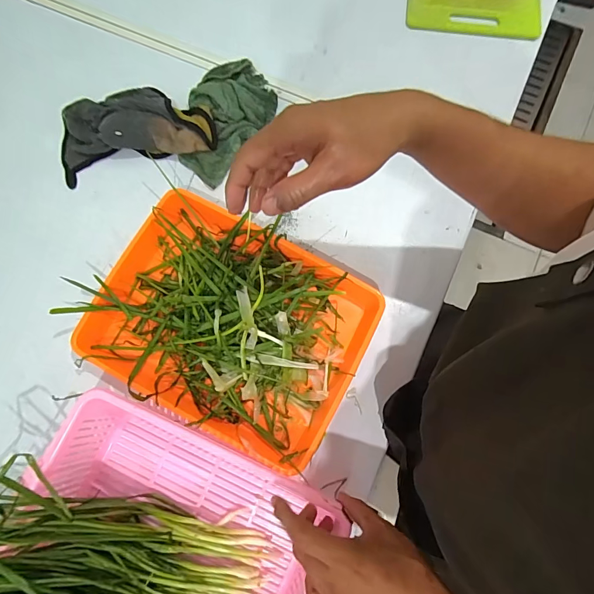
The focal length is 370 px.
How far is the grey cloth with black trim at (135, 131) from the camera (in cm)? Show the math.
Endpoints: (61, 158), (211, 116)
Real span ≈ 22.3 cm
Apparent span = √((211 - 61)² + (158 - 116)²) = 156 px
Distance from the camera = focal length × real span / apparent span = 370 × 22.3 / 156 = 52.9 cm
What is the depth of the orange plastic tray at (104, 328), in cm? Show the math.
Endpoints: (115, 263), (347, 391)
Real span ≈ 32.5 cm
Apparent span = √((347 - 115)² + (391 - 263)²) = 265 px
Distance from the camera = focal length × real span / apparent span = 370 × 32.5 / 265 = 45.4 cm
